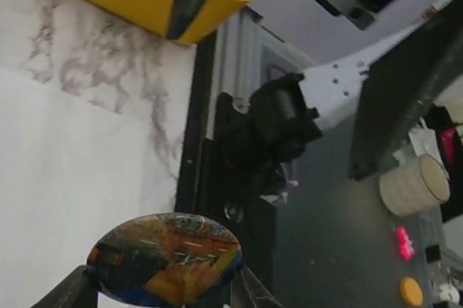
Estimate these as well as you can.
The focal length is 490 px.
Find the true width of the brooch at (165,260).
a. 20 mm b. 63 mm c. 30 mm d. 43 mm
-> d
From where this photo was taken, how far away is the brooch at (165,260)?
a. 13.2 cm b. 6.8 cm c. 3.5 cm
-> a
